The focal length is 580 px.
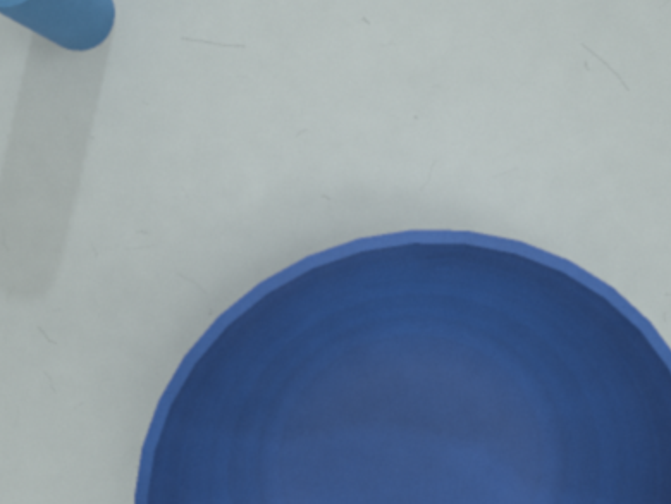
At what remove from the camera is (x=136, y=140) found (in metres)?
0.161

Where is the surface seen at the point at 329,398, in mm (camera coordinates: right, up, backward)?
(-2, -42, -164)

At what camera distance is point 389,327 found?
160 millimetres

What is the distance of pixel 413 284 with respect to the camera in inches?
5.90

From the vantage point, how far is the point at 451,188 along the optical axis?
0.163 meters

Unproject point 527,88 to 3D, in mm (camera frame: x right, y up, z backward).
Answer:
(52, 44, -161)

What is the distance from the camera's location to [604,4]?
0.520 ft

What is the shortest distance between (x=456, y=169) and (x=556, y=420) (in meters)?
0.076

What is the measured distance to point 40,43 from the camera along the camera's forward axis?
15.9 centimetres

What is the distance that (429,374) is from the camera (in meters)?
0.164

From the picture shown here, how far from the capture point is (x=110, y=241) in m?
0.164
